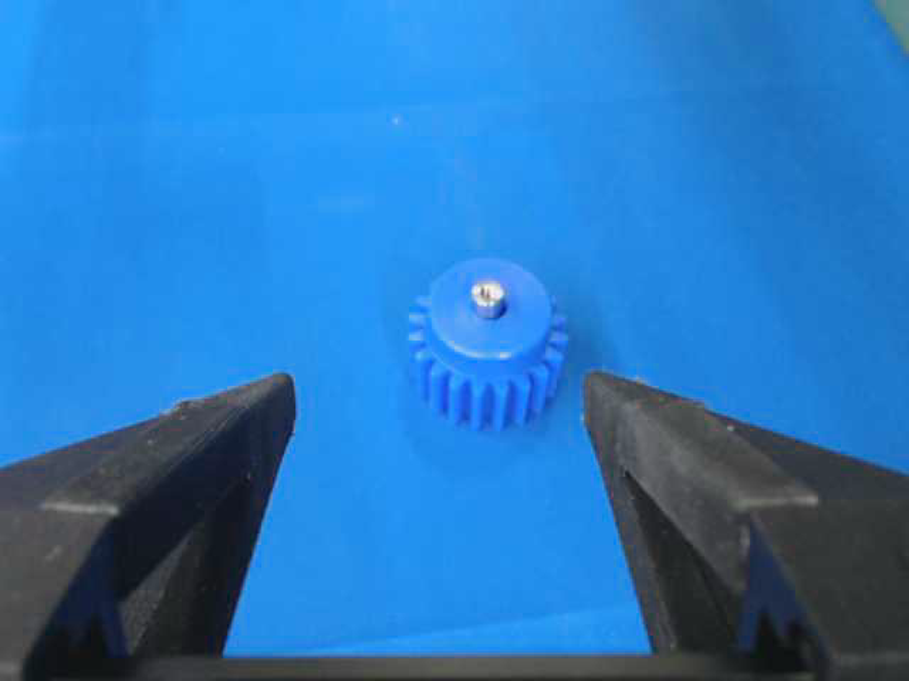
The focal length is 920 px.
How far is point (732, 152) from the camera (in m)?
0.465
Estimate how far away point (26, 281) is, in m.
0.413
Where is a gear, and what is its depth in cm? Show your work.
Location: (487, 339)
Edges: (488, 258), (488, 426)
Size in pixels = 426 − 258 = 168 px
True size ≈ 6.8 cm
Distance from the camera = focal length × true size / size in pixels = 920 × 6.8 / 168 = 37.2 cm
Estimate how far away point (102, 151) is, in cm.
46.1
